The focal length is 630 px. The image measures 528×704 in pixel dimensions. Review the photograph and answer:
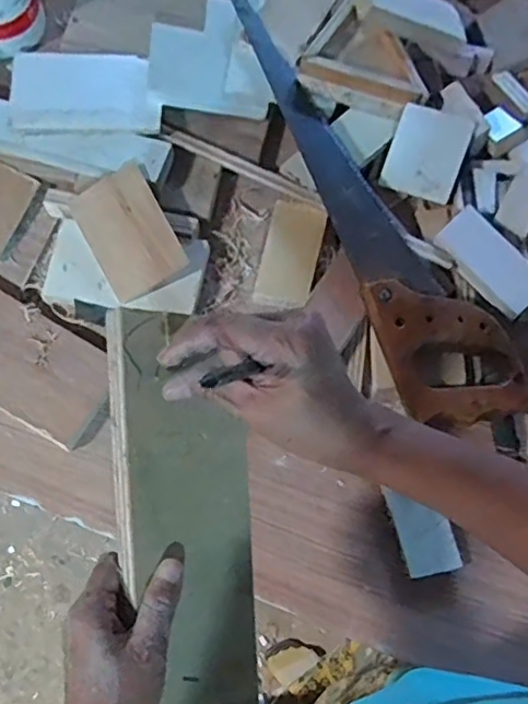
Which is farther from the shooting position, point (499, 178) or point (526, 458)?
point (499, 178)

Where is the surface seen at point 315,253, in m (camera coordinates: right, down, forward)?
(0.046, -0.085, 0.619)

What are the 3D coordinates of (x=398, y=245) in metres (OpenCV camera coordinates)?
(0.119, -0.088, 0.605)

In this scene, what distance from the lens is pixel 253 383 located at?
0.329 metres

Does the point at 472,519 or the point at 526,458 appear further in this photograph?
the point at 526,458

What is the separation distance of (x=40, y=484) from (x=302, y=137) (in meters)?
0.396

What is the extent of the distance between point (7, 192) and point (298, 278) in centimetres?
29.4

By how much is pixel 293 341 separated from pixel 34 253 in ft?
1.336

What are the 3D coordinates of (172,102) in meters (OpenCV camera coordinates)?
(-0.089, -0.227, 0.651)

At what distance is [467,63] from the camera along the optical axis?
0.704 m

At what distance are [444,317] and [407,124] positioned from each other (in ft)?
0.658

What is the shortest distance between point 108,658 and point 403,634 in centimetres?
30.2

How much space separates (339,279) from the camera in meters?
0.599

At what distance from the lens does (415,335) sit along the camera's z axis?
1.834 feet

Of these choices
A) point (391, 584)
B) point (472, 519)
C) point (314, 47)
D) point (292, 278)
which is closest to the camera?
point (472, 519)

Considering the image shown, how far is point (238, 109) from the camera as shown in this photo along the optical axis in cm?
65.6

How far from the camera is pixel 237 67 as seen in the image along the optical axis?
2.170 feet

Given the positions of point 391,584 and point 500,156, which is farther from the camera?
point 500,156

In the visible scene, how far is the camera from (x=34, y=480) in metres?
0.542

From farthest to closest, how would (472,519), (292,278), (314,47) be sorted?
(314,47)
(292,278)
(472,519)

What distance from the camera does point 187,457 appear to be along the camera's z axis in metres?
0.360

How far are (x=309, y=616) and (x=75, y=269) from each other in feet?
1.236

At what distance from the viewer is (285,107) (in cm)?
64.3
